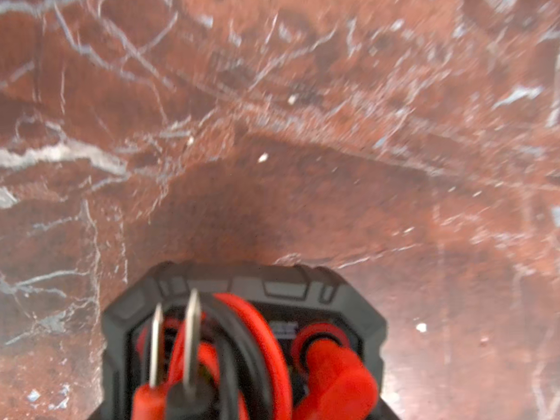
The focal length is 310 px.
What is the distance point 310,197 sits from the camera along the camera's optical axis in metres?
0.136

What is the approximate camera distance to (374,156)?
142mm

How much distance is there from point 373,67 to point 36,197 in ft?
0.485

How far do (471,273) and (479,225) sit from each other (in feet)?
0.066

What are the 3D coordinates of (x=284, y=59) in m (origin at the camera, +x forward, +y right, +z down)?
(0.135, 0.001, -0.058)

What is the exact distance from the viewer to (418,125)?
146mm

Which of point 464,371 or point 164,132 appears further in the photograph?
point 464,371

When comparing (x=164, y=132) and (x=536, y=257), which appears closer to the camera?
(x=164, y=132)

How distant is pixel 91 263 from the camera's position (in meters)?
0.118

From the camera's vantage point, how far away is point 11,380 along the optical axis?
4.35 inches

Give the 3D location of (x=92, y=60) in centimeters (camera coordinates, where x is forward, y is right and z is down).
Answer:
(12.0, -7.5, -5.6)

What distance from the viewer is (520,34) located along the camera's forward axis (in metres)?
0.155

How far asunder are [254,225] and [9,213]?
0.324 ft

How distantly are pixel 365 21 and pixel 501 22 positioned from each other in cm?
6.0

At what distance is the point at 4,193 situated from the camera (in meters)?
0.112

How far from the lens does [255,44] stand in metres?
0.133

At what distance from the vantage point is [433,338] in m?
0.145

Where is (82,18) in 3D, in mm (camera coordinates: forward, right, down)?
(120, -79, -71)

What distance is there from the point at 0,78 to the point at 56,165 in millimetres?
38

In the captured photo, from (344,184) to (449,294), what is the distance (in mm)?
66

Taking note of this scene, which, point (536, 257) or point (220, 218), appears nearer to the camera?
point (220, 218)
